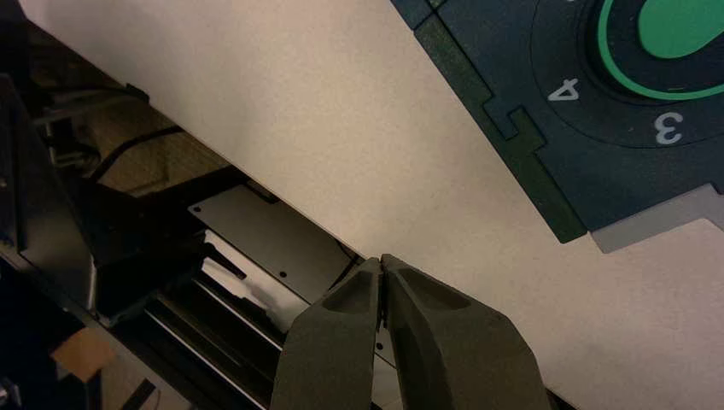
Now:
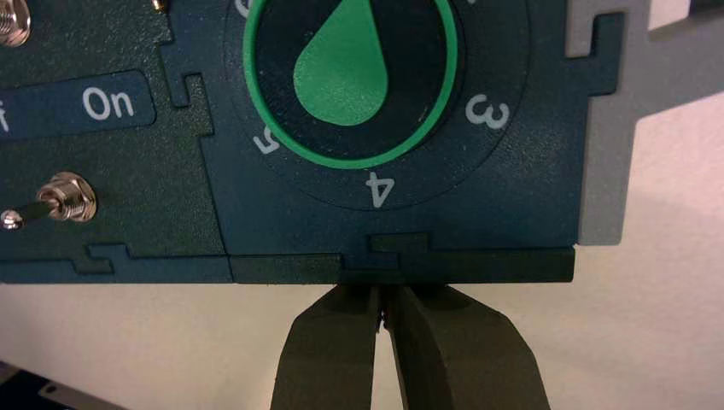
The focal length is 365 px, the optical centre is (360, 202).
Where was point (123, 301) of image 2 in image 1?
[360, 93]
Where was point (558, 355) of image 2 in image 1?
out of view
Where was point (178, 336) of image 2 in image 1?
[405, 144]
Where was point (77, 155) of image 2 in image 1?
out of view
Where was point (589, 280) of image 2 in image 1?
out of view
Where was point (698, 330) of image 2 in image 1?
out of view
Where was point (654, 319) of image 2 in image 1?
out of view
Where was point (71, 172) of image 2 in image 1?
out of view
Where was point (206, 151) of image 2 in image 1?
out of view
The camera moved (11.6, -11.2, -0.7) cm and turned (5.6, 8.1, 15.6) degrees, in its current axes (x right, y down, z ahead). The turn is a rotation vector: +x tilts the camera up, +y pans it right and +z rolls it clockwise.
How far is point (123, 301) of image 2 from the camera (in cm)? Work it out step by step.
In image 1: (360, 93)
Lens distortion: small
Corrected for the turn = (360, 93) rotated by (-5.6, -8.1, -15.6) degrees = (285, 140)
Parallax in x = 285 − 123 = 162 px
Pixels from centre = 285 − 360 = -75 px
Depth = (focal length × move right − pixels from centre × move ahead) / parallax = (365 × 11.6 − (-75) × (-0.7)) / 162 = (4234 − 52.5) / 162 = 4181.5 / 162 = 25.8 cm
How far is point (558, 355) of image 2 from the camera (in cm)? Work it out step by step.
In image 1: out of view, so can't triangulate
Depth ≈ 20.2 cm
